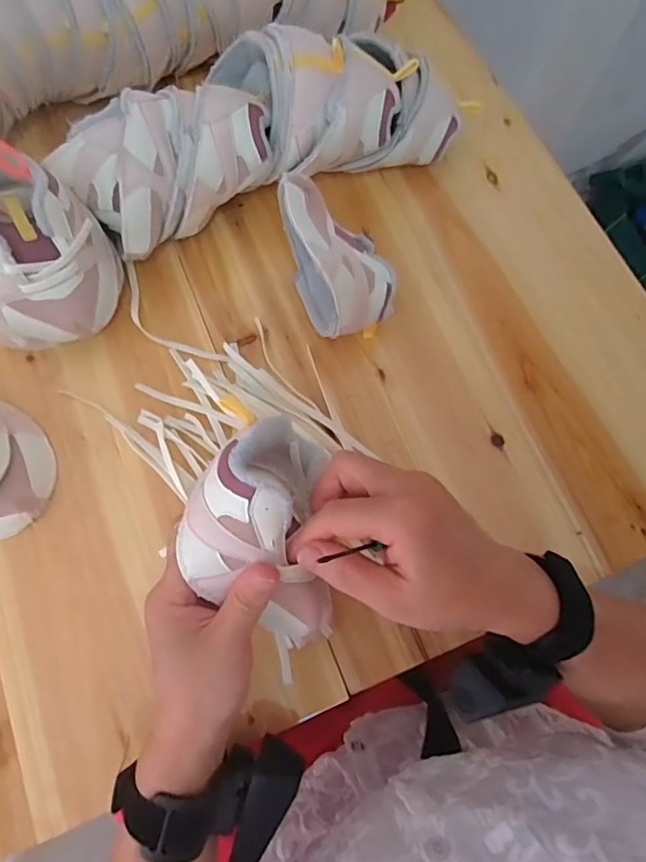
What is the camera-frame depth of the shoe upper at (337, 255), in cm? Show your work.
Edges: (295, 173), (363, 331)
Actual span parallel to the image plane: about 13.8 cm
Span in the image = sqrt((363 - 295)^2 + (331 - 173)^2) = 172 px
Focal length: about 520 px
Distance = focal length * actual span / span in the image = 520 * 13.8 / 172 = 41.7 cm
